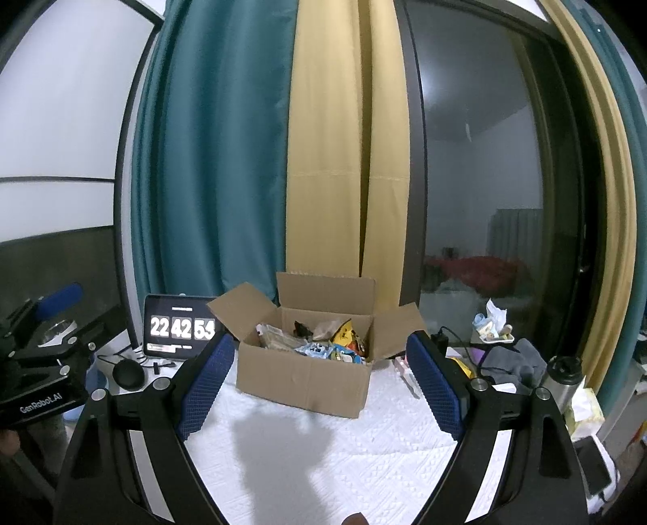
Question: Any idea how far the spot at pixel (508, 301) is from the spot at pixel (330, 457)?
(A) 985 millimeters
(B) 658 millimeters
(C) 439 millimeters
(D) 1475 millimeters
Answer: A

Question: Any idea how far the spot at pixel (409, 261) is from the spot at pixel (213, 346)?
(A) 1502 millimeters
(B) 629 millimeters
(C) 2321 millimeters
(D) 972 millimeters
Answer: B

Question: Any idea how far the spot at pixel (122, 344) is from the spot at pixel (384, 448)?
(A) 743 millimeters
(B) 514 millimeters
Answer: A

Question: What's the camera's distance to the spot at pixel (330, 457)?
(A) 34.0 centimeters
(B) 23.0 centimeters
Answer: A

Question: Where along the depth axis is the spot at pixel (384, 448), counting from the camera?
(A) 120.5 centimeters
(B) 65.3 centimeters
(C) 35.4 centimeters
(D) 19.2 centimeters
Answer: C

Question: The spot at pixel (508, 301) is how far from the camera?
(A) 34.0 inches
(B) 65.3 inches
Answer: A

